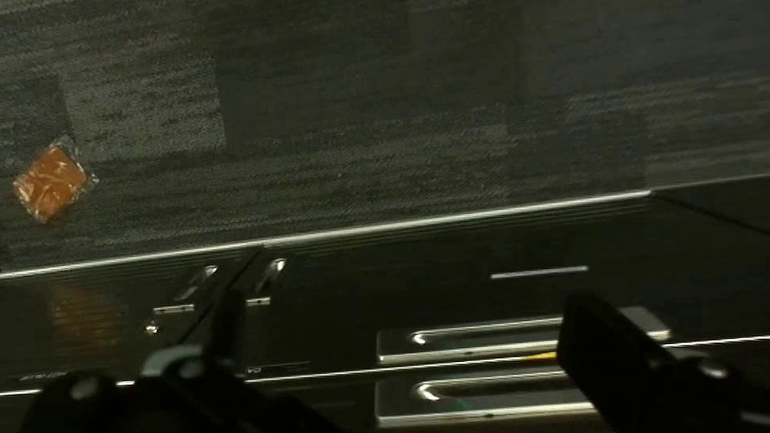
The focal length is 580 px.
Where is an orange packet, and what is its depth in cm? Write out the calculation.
Position in the image: (50, 182)
Opposite edges: (36, 158), (71, 203)
Span in pixels = sqrt((71 - 36)^2 + (203 - 158)^2) = 57 px
Actual span ≈ 10.3 cm
Distance = focal length * actual span / span in pixels = 580 * 10.3 / 57 = 104.8 cm
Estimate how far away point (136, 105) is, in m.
1.013
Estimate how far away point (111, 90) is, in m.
1.014
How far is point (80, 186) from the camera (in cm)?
106.6
